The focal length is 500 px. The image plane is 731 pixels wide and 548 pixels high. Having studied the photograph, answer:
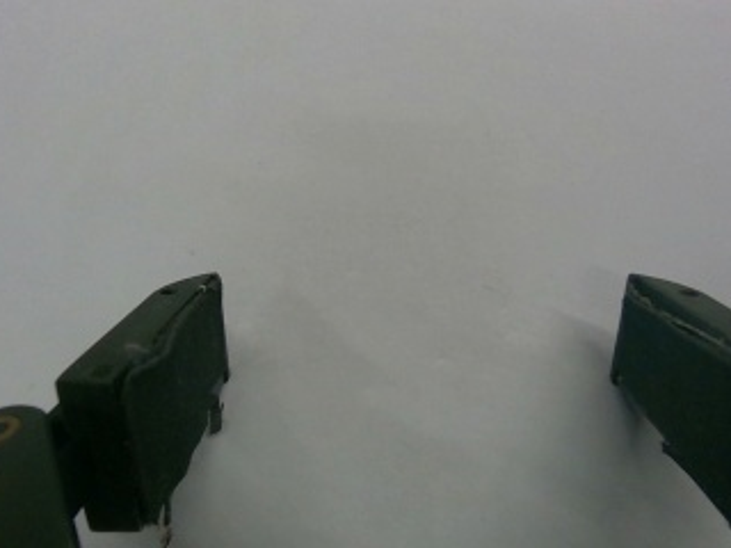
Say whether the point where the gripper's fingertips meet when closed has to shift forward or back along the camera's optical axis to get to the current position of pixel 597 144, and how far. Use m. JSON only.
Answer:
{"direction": "forward", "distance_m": 0.023}

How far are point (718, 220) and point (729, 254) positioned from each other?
0.033 ft

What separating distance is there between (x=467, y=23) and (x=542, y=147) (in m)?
0.055

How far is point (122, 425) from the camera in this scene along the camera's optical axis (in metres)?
0.061

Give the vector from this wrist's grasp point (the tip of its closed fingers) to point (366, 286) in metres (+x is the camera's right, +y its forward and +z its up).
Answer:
(-0.011, 0.005, 0.003)

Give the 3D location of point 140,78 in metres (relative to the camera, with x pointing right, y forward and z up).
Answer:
(-0.067, 0.150, 0.059)

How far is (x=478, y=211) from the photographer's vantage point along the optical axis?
126 millimetres

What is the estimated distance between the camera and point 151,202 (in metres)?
0.129

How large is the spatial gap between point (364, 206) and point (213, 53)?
0.246ft

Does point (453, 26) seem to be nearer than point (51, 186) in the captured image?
No

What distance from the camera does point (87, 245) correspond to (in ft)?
0.405

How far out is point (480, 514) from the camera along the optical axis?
9.5cm

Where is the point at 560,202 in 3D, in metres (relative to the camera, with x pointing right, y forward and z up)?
(0.050, 0.127, 0.019)

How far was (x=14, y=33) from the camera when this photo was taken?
0.525ft

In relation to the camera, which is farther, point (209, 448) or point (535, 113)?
point (535, 113)

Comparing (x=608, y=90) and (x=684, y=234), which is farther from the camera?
(x=608, y=90)

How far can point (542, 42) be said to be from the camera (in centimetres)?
15.5

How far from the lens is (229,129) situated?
14.0cm

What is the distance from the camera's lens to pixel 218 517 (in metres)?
0.095

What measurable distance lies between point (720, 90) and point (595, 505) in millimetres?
127

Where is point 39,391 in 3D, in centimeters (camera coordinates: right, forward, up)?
(-6.9, 10.7, -2.5)

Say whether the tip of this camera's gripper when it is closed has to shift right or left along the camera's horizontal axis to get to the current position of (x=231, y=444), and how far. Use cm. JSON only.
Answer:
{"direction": "left", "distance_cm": 3.9}

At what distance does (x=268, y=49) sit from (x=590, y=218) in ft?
0.356

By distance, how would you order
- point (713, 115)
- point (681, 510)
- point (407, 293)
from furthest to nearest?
point (713, 115), point (407, 293), point (681, 510)

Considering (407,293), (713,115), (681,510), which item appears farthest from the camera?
(713,115)

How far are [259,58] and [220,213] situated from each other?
0.191ft

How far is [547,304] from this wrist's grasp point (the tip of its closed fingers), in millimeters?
30
